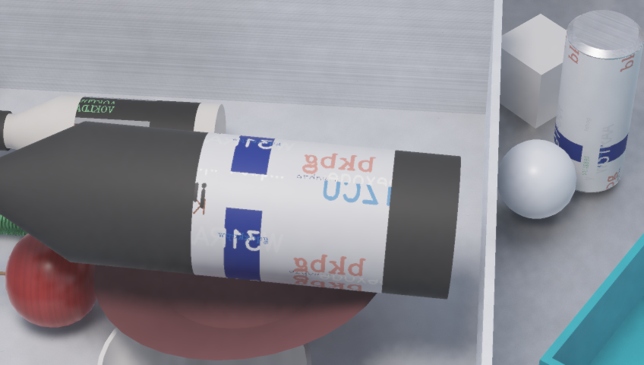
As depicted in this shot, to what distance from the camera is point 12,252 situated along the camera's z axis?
0.995 meters

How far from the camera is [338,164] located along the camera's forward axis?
894 mm

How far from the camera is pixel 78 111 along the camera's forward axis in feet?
3.599

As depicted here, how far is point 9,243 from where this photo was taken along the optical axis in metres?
1.081

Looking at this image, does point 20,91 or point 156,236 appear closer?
point 156,236

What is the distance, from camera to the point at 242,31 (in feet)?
3.744

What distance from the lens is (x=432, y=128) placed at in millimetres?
1162

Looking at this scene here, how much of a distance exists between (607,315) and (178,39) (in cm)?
39.6

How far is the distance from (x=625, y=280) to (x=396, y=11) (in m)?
0.273

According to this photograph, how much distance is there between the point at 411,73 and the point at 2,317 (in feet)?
1.176

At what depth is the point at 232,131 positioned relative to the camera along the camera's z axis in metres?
1.164

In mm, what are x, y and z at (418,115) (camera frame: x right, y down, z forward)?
(76, -52, 1173)

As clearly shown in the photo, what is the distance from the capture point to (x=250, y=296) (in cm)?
96.8

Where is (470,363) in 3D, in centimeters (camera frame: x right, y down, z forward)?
(9.8, 12.0, 99.3)

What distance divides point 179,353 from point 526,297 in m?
0.261

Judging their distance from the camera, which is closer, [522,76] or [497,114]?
[497,114]

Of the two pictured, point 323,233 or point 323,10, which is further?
point 323,10

